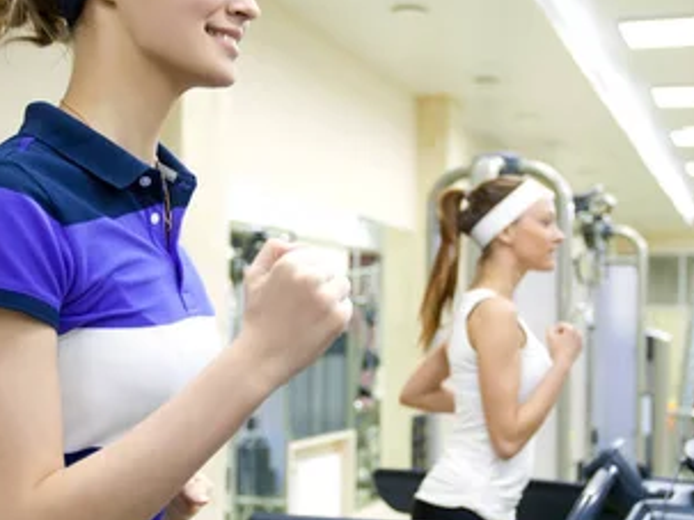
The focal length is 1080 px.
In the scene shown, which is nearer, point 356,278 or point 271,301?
point 271,301

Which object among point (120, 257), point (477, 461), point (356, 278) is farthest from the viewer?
point (356, 278)

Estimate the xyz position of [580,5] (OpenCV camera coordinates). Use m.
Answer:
(1.28, -1.39, 5.96)

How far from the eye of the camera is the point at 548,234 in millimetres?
2703

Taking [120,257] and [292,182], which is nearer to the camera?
[120,257]

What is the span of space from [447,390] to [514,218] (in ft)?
1.88

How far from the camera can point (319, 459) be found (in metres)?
5.76

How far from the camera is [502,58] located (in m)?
6.33

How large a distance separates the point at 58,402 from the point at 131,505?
0.33 ft

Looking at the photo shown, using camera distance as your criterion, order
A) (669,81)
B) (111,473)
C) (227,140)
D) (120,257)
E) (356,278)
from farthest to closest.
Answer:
(669,81) > (356,278) > (227,140) > (120,257) > (111,473)

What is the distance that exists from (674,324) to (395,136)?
37.5 ft

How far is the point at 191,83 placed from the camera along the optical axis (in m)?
1.07

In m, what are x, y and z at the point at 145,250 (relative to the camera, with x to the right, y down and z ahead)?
(-0.18, -0.01, 1.00)

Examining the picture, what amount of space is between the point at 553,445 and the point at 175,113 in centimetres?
243

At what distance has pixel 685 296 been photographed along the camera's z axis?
17.1 meters

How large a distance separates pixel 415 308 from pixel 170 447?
627 cm

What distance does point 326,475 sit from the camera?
584cm

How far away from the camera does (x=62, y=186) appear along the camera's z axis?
0.94 meters

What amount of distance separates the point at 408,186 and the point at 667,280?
1124 centimetres

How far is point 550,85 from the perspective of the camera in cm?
703

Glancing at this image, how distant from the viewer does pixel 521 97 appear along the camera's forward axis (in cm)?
738

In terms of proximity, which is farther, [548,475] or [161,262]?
[548,475]

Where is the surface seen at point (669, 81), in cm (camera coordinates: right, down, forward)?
(227, -125, 755)
